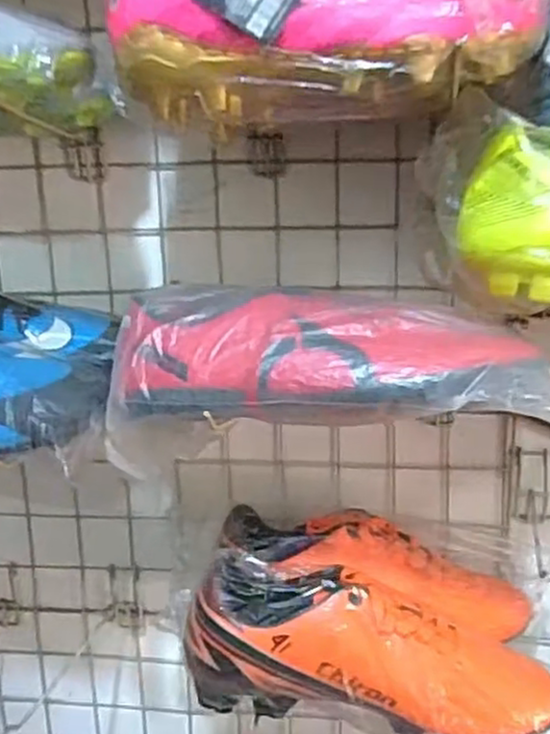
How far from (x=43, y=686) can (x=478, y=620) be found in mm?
453

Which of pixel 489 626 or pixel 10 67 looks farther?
pixel 489 626

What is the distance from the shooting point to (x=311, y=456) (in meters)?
0.648

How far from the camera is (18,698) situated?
2.442 ft

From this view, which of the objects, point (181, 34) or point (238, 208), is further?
point (238, 208)

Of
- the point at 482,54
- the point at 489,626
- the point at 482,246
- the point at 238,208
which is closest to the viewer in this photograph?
the point at 482,54

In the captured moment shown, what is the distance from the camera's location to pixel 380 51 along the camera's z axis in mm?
405

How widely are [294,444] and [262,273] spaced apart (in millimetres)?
153

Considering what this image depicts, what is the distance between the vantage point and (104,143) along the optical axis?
2.063 feet

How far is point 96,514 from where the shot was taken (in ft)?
2.274

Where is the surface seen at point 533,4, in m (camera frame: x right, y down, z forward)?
(0.136, -0.189, 0.388)

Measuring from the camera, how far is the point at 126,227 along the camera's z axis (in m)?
0.642

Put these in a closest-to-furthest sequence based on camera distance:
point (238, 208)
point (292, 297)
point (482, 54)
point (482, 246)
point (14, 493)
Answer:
point (482, 54)
point (482, 246)
point (292, 297)
point (238, 208)
point (14, 493)

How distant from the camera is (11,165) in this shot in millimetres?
646

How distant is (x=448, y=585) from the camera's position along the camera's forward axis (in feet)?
1.859

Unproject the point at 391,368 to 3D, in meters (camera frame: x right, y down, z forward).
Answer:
(0.070, 0.001, 0.430)

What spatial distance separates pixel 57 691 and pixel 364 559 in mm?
385

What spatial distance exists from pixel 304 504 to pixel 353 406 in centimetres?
23.8

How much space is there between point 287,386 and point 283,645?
175 millimetres

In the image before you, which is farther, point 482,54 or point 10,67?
point 10,67

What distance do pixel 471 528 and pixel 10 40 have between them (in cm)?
50.2

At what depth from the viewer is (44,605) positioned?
0.718m

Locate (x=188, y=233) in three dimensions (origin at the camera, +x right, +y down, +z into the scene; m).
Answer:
(-0.072, -0.112, 0.635)
